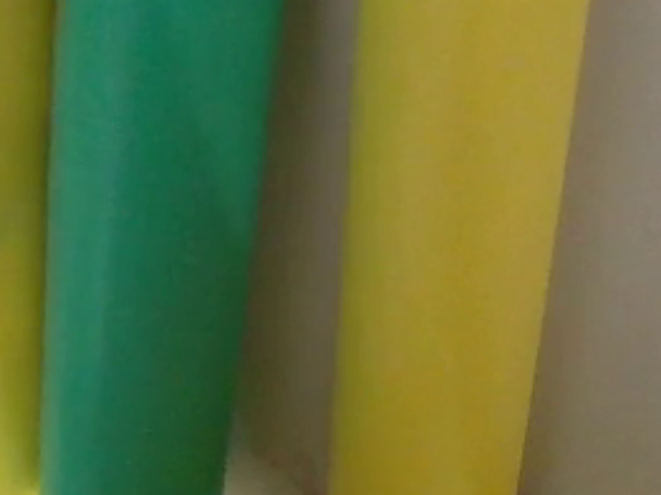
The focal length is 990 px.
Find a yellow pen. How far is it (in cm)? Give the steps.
Location: (467, 102)
Edges: (348, 189), (559, 215)
Size in pixels = √((559 - 348)² + (215 - 189)²) = 213 px
Real size ≈ 1.5 cm
Distance from the camera = focal length · real size / size in pixels = 990 · 1.5 / 213 = 7.0 cm
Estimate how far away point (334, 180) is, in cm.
8.0
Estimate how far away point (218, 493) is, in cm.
8.2
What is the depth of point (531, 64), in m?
0.064
